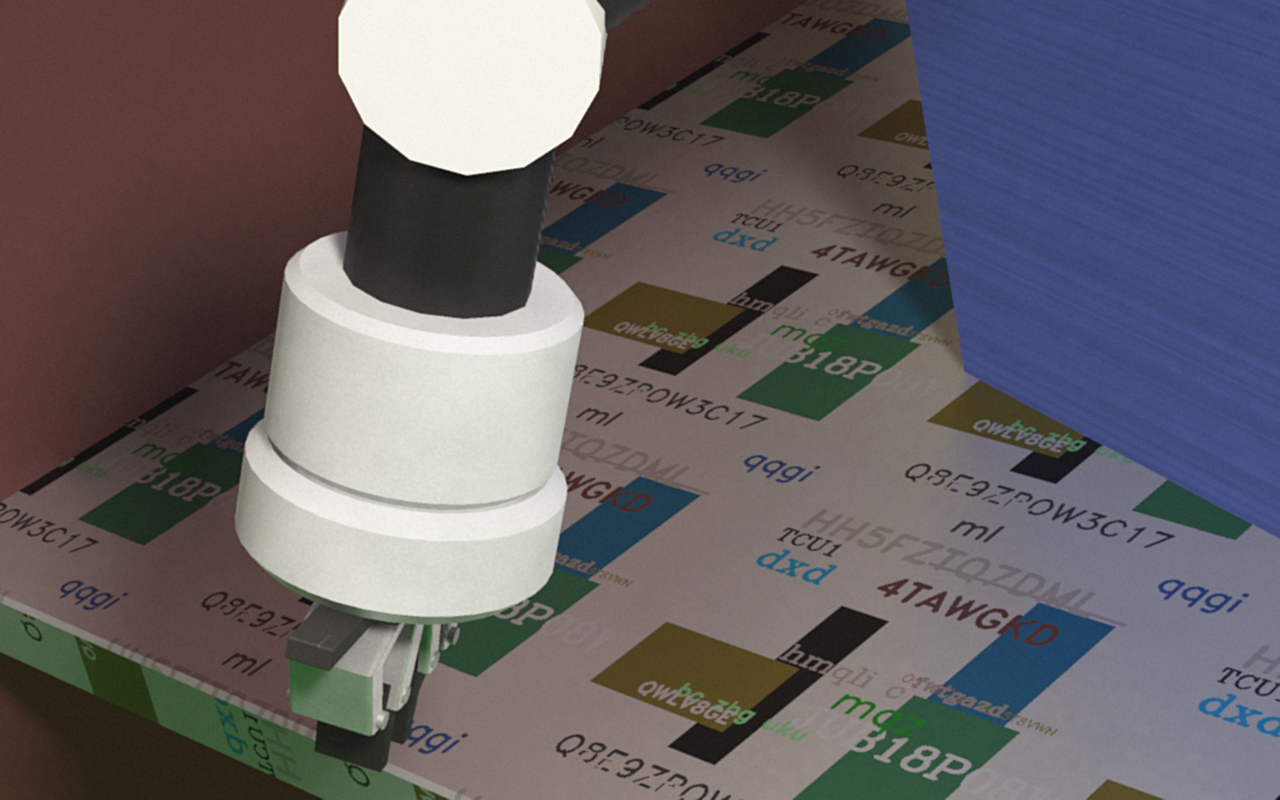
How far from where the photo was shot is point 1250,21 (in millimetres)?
896

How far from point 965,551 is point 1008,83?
15.6 cm

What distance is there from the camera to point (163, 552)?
3.682ft

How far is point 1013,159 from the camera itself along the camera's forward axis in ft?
3.40

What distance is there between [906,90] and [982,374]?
268 millimetres

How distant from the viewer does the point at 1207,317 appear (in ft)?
3.21

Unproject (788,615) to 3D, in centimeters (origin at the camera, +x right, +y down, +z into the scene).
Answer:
(4.9, 7.1, 100.9)

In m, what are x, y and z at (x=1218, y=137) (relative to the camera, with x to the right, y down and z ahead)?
(0.175, -0.080, 0.932)

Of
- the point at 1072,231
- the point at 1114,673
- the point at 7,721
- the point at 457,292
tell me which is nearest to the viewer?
the point at 457,292

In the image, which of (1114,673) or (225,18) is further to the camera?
(225,18)

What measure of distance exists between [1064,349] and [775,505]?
113mm

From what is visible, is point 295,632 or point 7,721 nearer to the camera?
point 295,632

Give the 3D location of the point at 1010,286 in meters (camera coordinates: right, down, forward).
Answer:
(0.129, -0.040, 1.073)

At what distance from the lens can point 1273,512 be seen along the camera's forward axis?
0.99 meters

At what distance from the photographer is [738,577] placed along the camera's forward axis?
1.03m

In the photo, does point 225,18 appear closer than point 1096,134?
No

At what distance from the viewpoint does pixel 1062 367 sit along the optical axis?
3.496ft

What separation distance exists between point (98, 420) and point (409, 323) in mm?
529

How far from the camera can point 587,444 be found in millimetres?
1132

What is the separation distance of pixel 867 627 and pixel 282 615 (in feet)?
0.69

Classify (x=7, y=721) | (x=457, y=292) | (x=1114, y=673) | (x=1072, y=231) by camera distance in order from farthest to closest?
(x=7, y=721) > (x=1072, y=231) > (x=1114, y=673) > (x=457, y=292)

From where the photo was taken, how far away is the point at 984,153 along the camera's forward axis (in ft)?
3.45

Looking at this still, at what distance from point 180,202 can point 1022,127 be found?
0.36 metres
